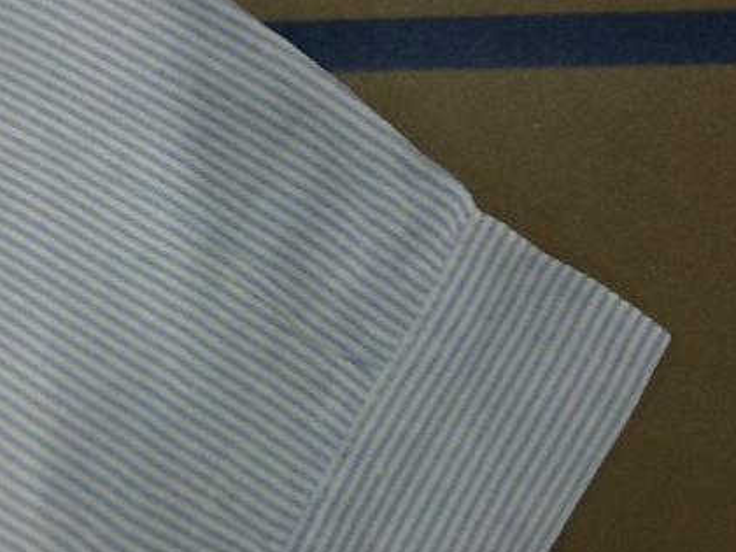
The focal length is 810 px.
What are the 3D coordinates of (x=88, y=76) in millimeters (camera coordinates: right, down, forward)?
(-55, -39, 157)

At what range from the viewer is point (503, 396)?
152 millimetres

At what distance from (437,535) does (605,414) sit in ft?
0.126

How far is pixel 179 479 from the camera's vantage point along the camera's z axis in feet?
0.503

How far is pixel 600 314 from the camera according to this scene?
0.152 metres

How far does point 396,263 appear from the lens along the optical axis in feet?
0.501

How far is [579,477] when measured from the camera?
15.3 centimetres

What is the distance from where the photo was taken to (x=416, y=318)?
152 mm

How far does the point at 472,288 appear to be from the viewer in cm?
15.2

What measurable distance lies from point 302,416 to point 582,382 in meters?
0.053

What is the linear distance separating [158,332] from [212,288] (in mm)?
13

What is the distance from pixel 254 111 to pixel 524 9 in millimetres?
55

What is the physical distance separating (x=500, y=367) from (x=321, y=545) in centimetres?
4.7

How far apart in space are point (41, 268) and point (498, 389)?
91 mm

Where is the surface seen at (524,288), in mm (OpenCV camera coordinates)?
(29, 2, 152)

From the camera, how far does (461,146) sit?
15.4 centimetres

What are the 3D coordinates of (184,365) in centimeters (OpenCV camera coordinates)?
(-3.5, 1.7, 15.5)

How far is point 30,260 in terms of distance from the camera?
0.157 metres
